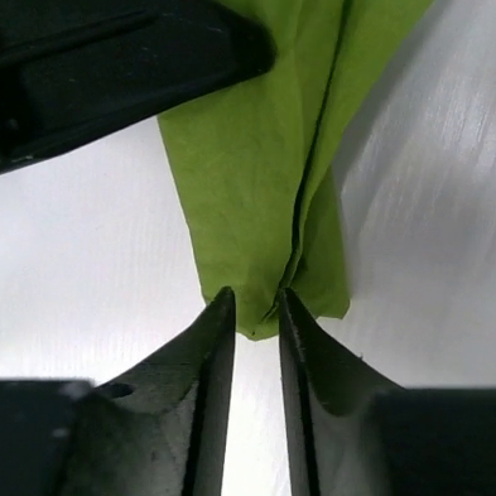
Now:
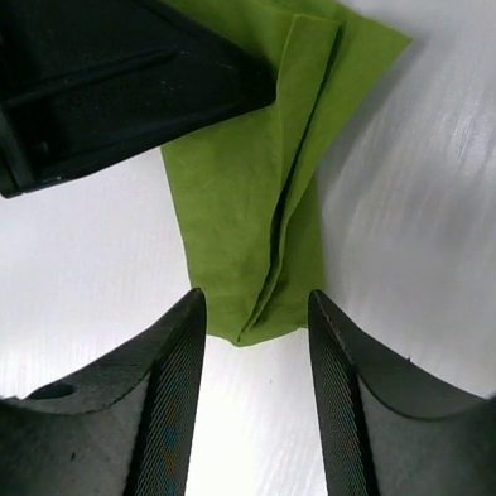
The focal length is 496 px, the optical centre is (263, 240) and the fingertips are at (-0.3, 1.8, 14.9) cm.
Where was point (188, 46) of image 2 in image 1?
[171, 7]
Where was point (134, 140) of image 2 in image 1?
[114, 115]
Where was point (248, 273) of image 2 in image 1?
[260, 259]
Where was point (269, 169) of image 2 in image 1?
[277, 144]
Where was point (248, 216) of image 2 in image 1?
[256, 196]
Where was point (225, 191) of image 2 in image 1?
[229, 170]
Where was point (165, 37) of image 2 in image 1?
out of view
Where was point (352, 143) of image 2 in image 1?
[371, 119]
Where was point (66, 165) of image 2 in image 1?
[38, 144]
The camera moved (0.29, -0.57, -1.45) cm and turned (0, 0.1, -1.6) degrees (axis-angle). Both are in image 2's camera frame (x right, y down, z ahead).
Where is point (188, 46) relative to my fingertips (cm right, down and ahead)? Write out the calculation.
Same point in image 1: (171, 7)
Lens distortion: small
Without the rotation = (171, 7) rotated by (0, -0.1, 1.6) degrees = (177, 4)
Disparity in y = 4 − 46 = -42 px
Pixels from centre = 4 − 240 = -236 px
Depth = (focal length × move down − pixels from centre × move ahead) / disparity = (496 × (-0.57) − (-236) × (-1.45)) / (-42) = (-282.72 − 342.2) / (-42) = -624.92 / (-42) = 14.9 cm
Right of the camera = (x − centre x) × depth / focal length = (188 − 263) × 14.9 / 496 = -2.3 cm
Down from the camera = (y − centre y) × depth / focal length = (46 − 240) × 14.9 / 496 = -5.8 cm
From the fingertips = (right, down, depth) − fingertips = (-2.3, -5.8, 14.9) − (-0.3, 1.8, 14.9) = (-2.0, -7.6, 0.0) cm
Is that point where the fingertips would close? no
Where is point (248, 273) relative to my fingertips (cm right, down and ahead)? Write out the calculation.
Same point in image 1: (260, 259)
Lens distortion: small
Without the rotation = (260, 259) rotated by (0, -0.1, 1.6) degrees = (259, 259)
Disparity in y = 259 − 273 = -14 px
Pixels from centre = 259 − 240 = 19 px
Depth = (focal length × move down − pixels from centre × move ahead) / disparity = (496 × (-0.57) − 19 × (-1.45)) / (-14) = (-282.72 − (-27.55)) / (-14) = -255.17 / (-14) = 18.2 cm
Right of the camera = (x − centre x) × depth / focal length = (248 − 263) × 18.2 / 496 = -0.6 cm
Down from the camera = (y − centre y) × depth / focal length = (273 − 240) × 18.2 / 496 = 1.2 cm
From the fingertips = (right, down, depth) − fingertips = (-0.6, 1.2, 18.2) − (-0.3, 1.8, 14.9) = (-0.3, -0.6, 3.3) cm
Is that point where the fingertips would close? no
